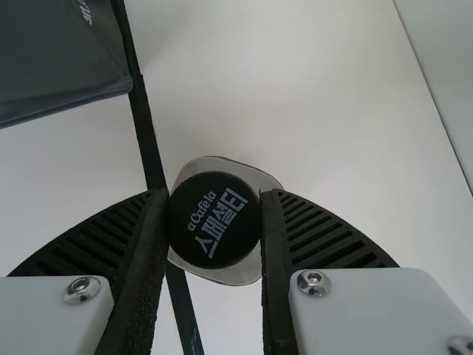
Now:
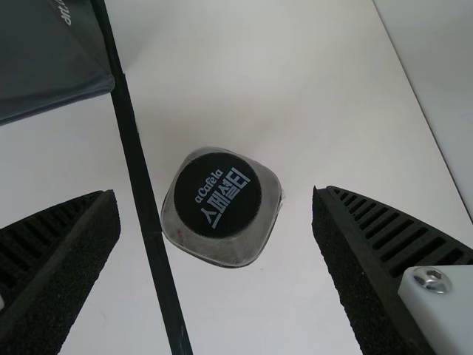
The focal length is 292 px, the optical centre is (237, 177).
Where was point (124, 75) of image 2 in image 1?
[142, 75]
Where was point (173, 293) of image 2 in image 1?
[187, 295]
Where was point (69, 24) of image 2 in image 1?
[90, 24]
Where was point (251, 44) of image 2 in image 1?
[269, 46]
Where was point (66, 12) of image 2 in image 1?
[87, 12]
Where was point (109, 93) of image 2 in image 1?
[126, 94]
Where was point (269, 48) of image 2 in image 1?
[287, 50]
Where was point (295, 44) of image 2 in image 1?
[314, 47]
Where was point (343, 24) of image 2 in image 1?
[363, 26]
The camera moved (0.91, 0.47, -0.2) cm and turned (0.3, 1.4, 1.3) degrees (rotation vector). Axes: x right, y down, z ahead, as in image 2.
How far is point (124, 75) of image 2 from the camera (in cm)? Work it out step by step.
Same point in image 1: (142, 75)
Lens distortion: small
Corrected for the turn = (142, 75) rotated by (-0.3, -1.4, -1.3) degrees = (132, 78)
Disparity in x = 132 - 124 = 8 px, too small to triangulate
Estimated depth ~ 31.8 cm
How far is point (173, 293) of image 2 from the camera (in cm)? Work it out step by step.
Same point in image 1: (187, 295)
Lens distortion: small
Corrected for the turn = (187, 295) rotated by (-0.3, -1.4, -1.3) degrees = (182, 298)
Disparity in x = 182 - 173 = 9 px, too small to triangulate
Estimated depth ~ 27.5 cm
